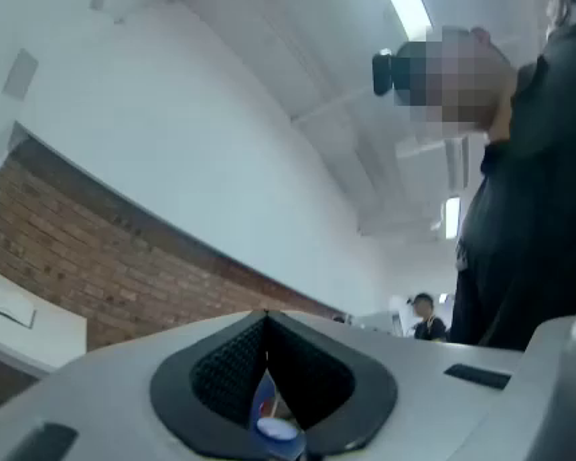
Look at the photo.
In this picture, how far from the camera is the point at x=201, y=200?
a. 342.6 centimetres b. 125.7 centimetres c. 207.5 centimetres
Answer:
b
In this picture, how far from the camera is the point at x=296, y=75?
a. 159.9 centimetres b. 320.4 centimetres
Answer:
a
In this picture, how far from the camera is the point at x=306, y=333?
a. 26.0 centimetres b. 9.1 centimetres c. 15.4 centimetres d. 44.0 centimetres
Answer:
b
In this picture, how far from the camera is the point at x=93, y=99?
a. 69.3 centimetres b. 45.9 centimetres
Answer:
a
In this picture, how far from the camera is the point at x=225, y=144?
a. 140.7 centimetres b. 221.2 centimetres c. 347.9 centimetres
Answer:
a
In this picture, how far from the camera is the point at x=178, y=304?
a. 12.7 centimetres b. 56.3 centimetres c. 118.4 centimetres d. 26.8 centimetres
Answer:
c
